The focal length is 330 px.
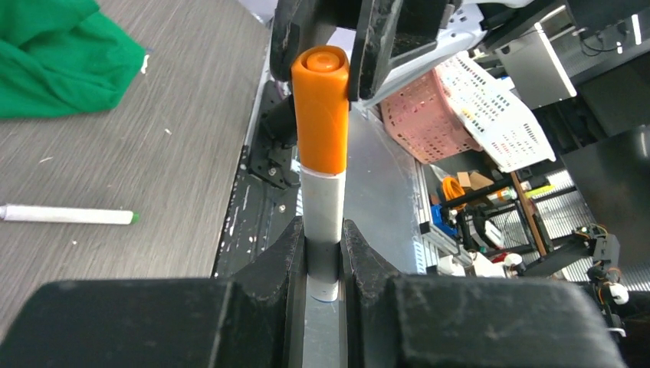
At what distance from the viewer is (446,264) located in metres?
0.82

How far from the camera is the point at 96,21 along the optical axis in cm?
33.6

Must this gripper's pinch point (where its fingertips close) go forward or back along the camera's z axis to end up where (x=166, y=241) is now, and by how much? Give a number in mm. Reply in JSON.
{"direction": "forward", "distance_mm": 183}

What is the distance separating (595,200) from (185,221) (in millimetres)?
4009

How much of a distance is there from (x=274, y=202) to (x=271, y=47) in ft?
1.33

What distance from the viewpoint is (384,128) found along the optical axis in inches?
35.01

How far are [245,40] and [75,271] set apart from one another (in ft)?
1.47

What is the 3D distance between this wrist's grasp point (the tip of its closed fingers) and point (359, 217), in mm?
479

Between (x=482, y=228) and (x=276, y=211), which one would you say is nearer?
(x=276, y=211)

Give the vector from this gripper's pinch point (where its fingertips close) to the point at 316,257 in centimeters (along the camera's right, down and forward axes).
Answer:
(-0.1, 0.8, -2.9)

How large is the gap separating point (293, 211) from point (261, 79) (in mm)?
240

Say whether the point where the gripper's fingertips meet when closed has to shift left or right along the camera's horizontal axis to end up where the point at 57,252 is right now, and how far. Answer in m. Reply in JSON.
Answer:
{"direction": "left", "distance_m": 0.212}

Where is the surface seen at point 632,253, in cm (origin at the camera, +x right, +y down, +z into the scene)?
(272.6, 59.5, 290.3)

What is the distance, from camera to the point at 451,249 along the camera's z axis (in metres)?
0.86

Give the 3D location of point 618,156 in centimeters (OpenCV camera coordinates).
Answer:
(291.3, -29.2, 325.2)

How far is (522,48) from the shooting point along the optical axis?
919 millimetres

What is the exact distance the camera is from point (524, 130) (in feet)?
2.26

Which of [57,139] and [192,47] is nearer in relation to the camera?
[57,139]

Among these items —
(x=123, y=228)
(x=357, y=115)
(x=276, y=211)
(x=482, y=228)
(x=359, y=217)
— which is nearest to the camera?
(x=123, y=228)

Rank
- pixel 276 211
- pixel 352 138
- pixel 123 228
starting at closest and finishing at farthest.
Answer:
pixel 123 228
pixel 276 211
pixel 352 138

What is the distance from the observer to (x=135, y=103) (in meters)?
0.37

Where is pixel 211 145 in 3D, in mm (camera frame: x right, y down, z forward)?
(-145, -52, 425)

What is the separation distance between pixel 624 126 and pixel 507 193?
1.36m

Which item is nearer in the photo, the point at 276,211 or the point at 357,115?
the point at 276,211

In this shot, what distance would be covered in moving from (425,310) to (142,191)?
14.10 inches

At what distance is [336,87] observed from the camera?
0.07m

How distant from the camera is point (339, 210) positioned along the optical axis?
0.343 ft
